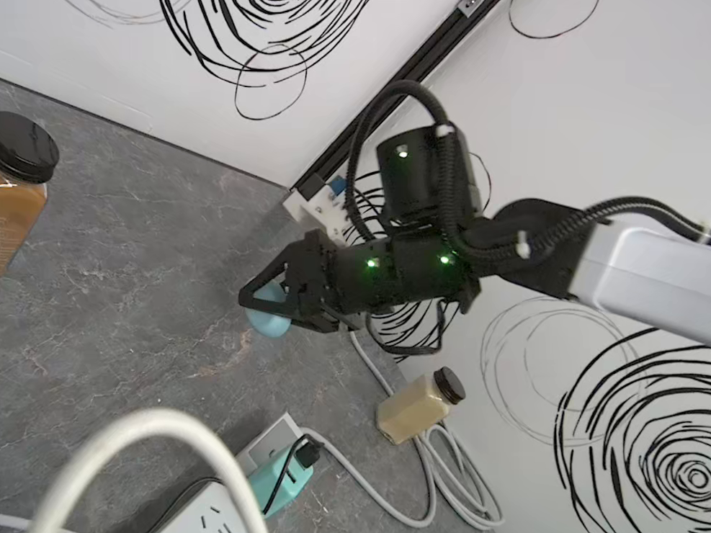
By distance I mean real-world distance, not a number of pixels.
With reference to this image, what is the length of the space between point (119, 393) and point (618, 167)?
2.261ft

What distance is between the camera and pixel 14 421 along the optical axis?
263mm

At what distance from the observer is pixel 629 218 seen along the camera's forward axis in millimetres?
368

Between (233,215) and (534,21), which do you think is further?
(534,21)

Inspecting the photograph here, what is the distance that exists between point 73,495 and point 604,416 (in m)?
0.755

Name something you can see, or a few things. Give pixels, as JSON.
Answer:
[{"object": "thin white charging cable", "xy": [156, 418]}]

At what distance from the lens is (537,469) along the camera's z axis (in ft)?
2.408

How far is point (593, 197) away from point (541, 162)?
0.086 meters

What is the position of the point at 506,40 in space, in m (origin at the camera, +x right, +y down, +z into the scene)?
(0.218, -0.317, 0.820)

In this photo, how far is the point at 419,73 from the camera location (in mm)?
858

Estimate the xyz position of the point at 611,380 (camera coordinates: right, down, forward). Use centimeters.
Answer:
(33.4, 14.8, 70.6)

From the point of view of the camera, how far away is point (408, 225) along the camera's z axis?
0.410 metres

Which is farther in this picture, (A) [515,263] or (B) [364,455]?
(B) [364,455]

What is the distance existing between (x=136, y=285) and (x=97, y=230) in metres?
0.062

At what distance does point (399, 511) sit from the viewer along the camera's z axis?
1.766 feet

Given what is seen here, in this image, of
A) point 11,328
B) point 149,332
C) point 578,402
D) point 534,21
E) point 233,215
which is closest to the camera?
point 11,328

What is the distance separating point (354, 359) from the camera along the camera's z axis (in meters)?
0.674

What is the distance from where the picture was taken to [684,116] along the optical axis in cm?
70.9
